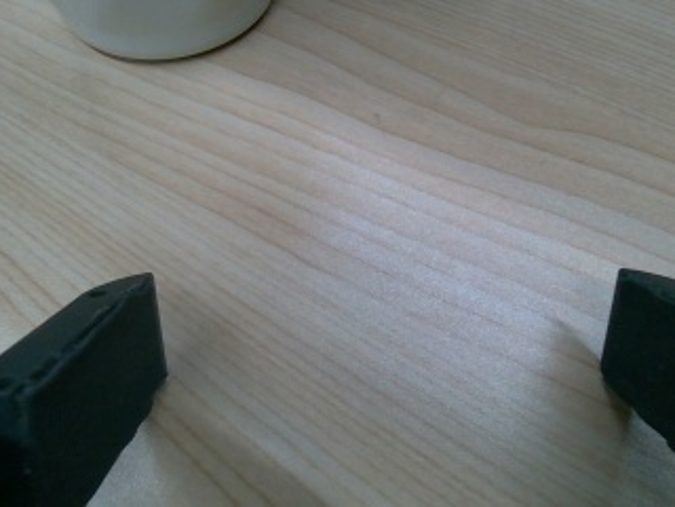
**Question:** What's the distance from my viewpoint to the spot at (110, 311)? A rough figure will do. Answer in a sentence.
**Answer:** The depth of the spot at (110, 311) is 3 in.

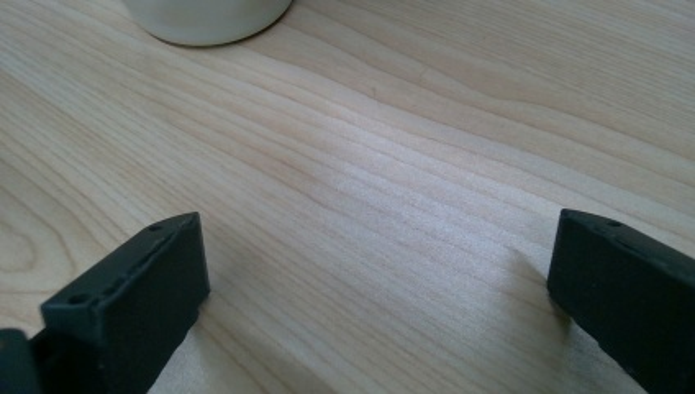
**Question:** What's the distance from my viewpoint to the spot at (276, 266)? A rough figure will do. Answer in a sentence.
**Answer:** The depth of the spot at (276, 266) is 4 in.

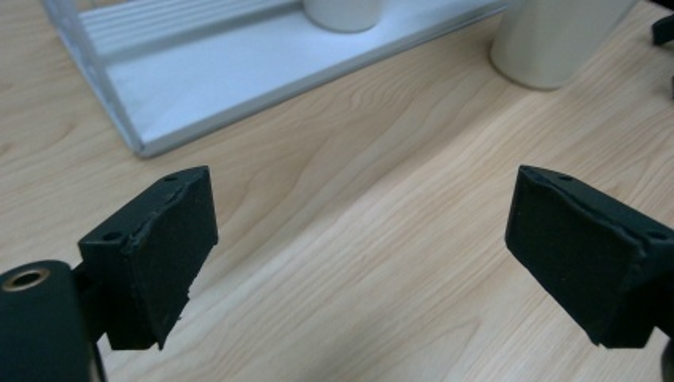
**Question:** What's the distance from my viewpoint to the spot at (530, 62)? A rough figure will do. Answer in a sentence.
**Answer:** The depth of the spot at (530, 62) is 11 in.

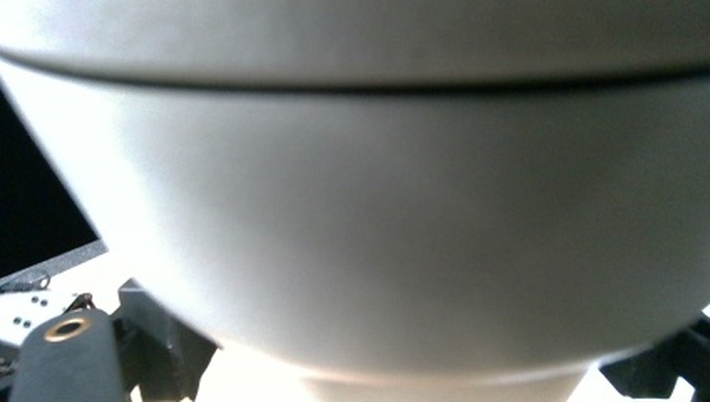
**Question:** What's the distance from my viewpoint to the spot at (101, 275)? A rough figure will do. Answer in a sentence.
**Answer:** The depth of the spot at (101, 275) is 19 in.

